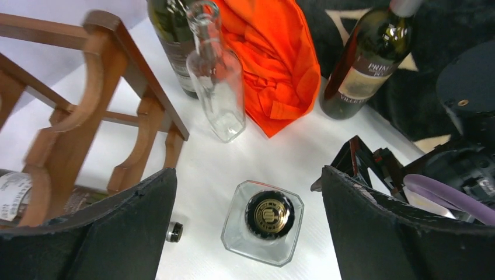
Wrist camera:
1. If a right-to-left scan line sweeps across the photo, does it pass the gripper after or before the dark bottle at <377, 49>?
after
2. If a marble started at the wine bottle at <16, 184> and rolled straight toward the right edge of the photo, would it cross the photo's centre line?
yes
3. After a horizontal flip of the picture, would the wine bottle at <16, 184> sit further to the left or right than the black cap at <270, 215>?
right
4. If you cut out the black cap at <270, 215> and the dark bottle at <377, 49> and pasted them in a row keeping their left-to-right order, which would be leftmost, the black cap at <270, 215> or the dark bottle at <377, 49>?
the black cap
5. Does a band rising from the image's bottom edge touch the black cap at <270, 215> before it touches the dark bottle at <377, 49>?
yes
